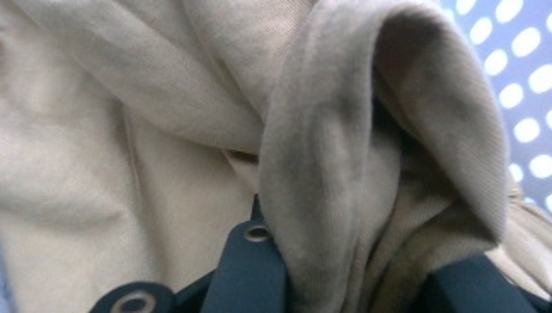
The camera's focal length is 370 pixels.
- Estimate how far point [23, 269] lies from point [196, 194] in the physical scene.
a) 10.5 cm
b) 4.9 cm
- b
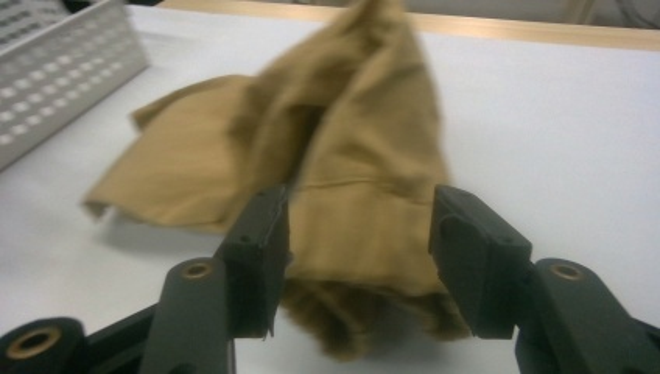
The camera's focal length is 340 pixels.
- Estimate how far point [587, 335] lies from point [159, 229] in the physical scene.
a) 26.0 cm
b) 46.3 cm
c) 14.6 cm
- a
